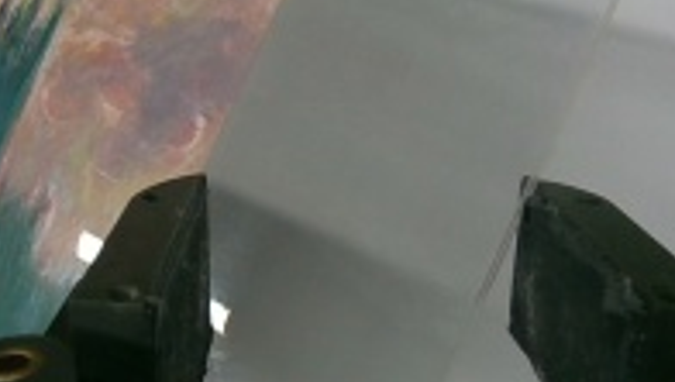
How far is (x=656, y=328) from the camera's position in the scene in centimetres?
7.2

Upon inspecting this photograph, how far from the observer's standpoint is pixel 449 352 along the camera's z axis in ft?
0.634

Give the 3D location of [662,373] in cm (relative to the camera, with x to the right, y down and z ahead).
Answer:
(3.1, 1.7, 7.3)

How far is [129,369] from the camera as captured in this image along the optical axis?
0.069 m

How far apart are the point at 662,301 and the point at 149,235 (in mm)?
52

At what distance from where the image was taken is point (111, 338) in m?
0.068

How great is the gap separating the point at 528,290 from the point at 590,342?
0.060 feet

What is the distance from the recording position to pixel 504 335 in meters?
0.193

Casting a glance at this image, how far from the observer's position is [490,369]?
190 mm

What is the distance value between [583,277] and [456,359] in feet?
0.375

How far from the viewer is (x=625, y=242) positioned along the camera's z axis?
85 mm

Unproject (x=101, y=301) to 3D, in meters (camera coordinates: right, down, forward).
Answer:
(-0.022, 0.010, 0.068)

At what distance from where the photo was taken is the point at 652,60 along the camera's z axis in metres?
0.209

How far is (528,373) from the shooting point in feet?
0.616

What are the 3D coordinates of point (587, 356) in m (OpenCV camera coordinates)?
(0.027, 0.018, 0.083)
